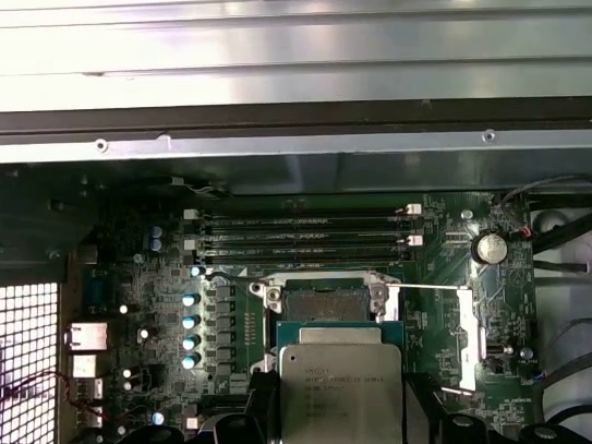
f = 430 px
Q1. Let me know the depth of point 466,267. Give it in m. Tell me briefly.
A1. About 0.29 m from the camera.

Q2. what is distance of point 535,202 to the camera
Give it in m. Answer in a sentence.
A2. The depth is 0.30 m.

Q3. distance from camera to point 149,224? Give it in m. Answer in a sentence.
A3. Point 149,224 sits about 0.31 m away.

Q4. Point 4,35 farther than point 522,166 by? Give it in m. Tell me briefly.
A4. 0.13 m more distance.

Q5. For the log: distance between point 557,398 and point 522,166? Give it in m. Tell me briefly.
A5. Around 0.18 m, point to point.

Q6. Point 557,398: more than 0.42 m from the lens or not? Return a boolean.
A6. False

Q7. Estimate how far from the lens point 474,335 is. Give it in m. Tell me briefly.
A7. Estimated at 0.24 m.

Q8. Using depth, how far is point 474,335 from point 466,267? Give it in m. Tell me briefly.
A8. Straight line: 0.06 m.

